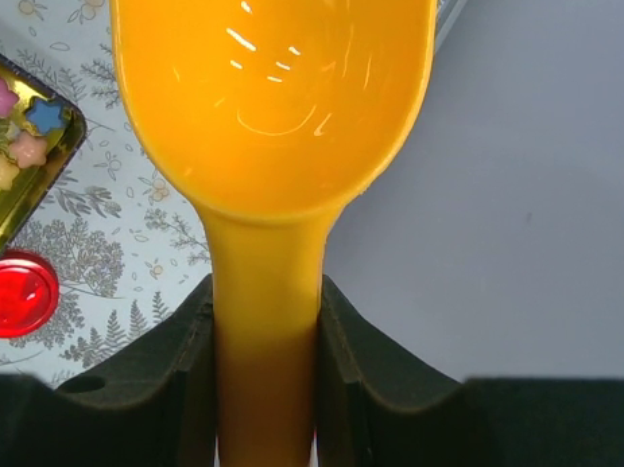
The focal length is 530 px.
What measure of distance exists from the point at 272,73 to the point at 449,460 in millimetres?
84

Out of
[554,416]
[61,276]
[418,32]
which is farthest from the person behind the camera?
[61,276]

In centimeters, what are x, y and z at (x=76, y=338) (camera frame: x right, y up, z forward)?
(-18.5, -8.2, 40.4)

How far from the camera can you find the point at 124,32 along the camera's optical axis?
0.096 m

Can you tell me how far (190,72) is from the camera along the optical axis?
0.105 metres

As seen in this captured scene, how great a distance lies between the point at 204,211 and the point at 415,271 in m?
0.377

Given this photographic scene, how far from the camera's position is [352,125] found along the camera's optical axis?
4.18 inches

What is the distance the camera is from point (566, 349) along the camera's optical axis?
0.360 metres

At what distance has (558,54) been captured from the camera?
1.459 feet

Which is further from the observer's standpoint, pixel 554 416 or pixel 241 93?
pixel 241 93

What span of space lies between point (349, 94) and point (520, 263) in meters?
0.332

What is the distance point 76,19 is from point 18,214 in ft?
0.436

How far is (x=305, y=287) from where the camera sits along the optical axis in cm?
10.8

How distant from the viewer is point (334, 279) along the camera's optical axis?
0.519 m

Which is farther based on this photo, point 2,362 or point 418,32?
point 2,362

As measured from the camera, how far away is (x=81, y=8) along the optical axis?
328 millimetres

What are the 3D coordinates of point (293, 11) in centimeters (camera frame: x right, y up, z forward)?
(-0.4, 4.5, 10.6)

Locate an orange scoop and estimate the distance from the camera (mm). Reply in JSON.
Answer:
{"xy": [274, 50], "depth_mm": 107}
